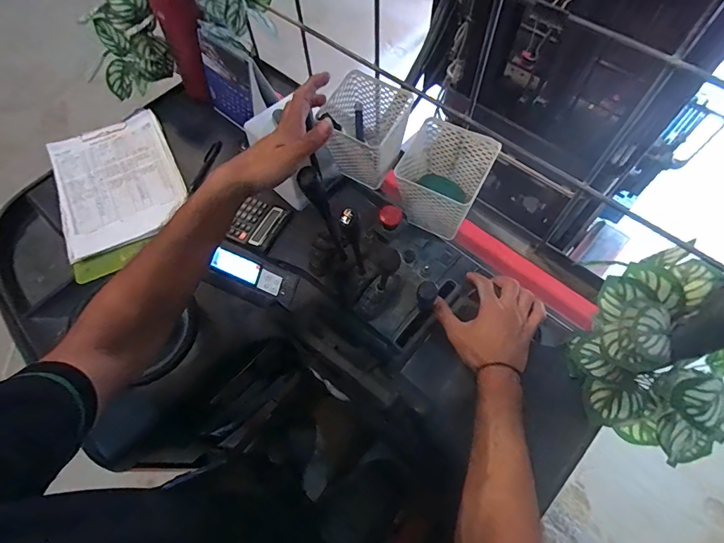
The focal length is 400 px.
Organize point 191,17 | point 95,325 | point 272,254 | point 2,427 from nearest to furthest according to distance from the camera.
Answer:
point 2,427 < point 95,325 < point 272,254 < point 191,17

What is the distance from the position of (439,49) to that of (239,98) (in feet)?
3.897

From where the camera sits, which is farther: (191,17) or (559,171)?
(559,171)

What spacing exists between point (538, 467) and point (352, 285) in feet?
1.153

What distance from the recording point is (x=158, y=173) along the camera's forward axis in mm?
820

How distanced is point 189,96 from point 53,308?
0.542 m

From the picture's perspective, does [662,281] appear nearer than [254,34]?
Yes

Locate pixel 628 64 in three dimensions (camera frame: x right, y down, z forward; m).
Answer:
(0.928, -0.722, 1.396)

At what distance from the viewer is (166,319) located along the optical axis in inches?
17.00

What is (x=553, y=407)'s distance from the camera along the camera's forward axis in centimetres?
52.9

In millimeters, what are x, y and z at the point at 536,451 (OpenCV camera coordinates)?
(226, 233, 520)

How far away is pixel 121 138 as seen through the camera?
2.860 ft

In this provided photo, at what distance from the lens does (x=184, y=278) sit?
1.425 feet

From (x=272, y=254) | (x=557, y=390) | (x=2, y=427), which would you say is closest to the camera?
(x=2, y=427)

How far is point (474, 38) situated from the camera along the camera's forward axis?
1519 mm

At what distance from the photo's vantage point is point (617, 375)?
1.659 ft

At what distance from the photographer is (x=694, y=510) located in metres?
1.673

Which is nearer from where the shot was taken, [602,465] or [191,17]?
[191,17]

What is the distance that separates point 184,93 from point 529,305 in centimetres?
87.5

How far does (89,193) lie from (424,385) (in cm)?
73.3

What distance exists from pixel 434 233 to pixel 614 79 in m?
1.259

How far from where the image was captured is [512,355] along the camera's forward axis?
0.529 metres

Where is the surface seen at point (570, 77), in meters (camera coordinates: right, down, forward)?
(0.780, -0.728, 1.499)
